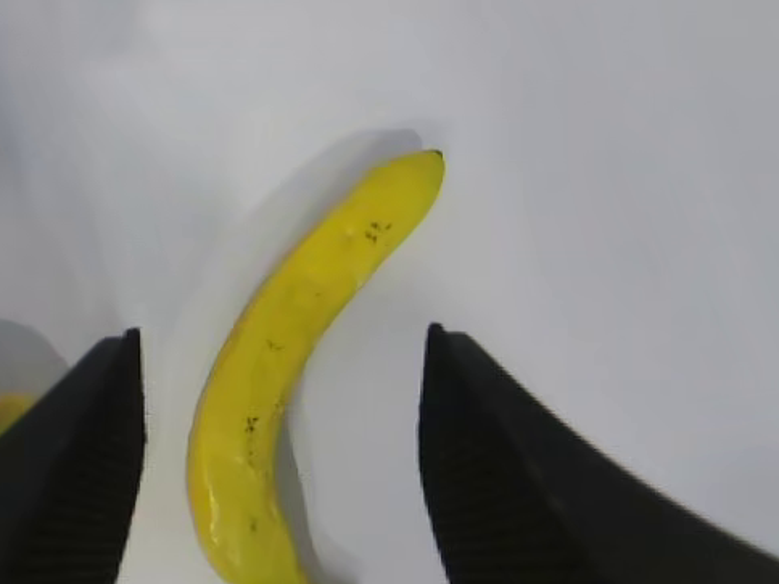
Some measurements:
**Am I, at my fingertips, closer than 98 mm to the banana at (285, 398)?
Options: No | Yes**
No

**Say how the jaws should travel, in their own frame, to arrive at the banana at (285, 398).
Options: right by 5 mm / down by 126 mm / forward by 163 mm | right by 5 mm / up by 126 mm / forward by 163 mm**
right by 5 mm / down by 126 mm / forward by 163 mm

